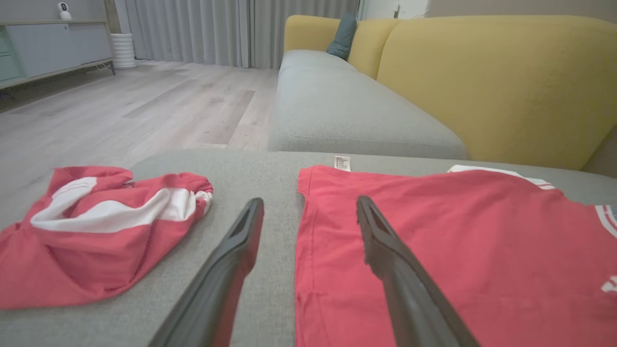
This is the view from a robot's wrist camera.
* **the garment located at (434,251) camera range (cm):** 24
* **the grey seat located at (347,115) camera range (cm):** 68
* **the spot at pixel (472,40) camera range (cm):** 73
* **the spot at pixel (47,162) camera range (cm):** 97
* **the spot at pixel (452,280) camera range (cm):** 21
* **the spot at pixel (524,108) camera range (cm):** 56
